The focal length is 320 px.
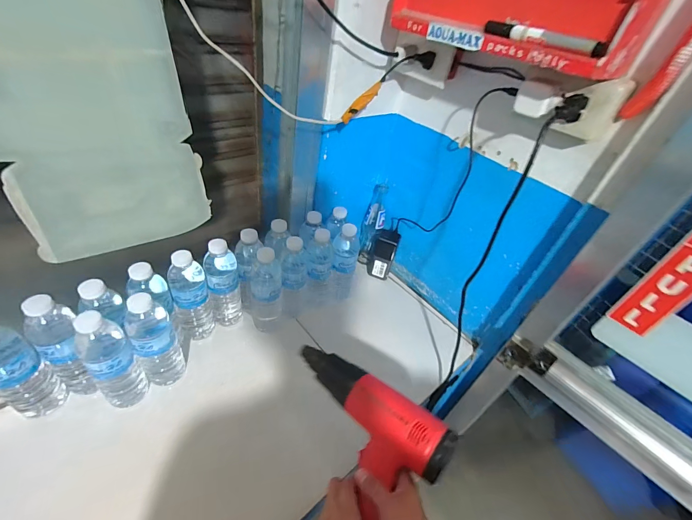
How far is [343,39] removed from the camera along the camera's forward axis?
51.4 cm

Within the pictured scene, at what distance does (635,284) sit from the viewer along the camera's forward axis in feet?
1.476

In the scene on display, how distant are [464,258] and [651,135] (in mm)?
361

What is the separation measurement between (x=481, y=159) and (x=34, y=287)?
2.475 feet

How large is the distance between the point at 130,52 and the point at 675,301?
0.747 m

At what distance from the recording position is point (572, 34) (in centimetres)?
36.1

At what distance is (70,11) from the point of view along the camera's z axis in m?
0.334

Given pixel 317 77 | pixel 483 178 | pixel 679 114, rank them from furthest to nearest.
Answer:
1. pixel 483 178
2. pixel 317 77
3. pixel 679 114

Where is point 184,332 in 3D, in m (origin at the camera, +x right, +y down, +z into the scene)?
(-0.322, 0.145, 0.640)

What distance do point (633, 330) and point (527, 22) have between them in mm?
443

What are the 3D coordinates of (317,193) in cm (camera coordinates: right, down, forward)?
(-6.2, -14.6, 70.7)

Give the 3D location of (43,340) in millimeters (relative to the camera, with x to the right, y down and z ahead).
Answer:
(-435, 116, 463)

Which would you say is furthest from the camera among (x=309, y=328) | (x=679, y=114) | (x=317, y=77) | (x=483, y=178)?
(x=309, y=328)

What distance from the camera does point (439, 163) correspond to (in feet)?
2.168

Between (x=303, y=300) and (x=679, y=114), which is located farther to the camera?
(x=303, y=300)

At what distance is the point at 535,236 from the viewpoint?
1.891 ft

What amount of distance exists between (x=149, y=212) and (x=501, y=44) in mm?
550

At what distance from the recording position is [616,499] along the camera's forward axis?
123.5 centimetres

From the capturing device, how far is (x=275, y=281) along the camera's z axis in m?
0.612

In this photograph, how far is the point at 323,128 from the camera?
23.66 inches

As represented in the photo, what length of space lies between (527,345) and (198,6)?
0.872m

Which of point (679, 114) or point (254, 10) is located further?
point (254, 10)

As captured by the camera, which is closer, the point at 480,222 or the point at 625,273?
the point at 625,273
